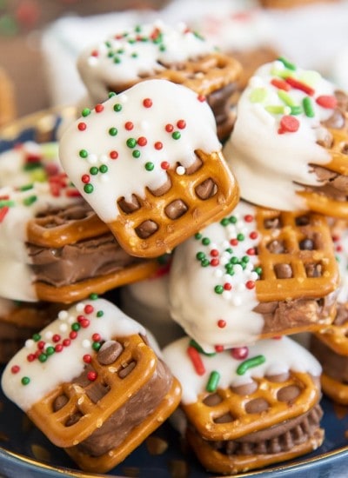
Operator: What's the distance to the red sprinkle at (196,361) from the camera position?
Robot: 20.3 centimetres.
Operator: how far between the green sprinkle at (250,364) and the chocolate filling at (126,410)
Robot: 2.7 centimetres.
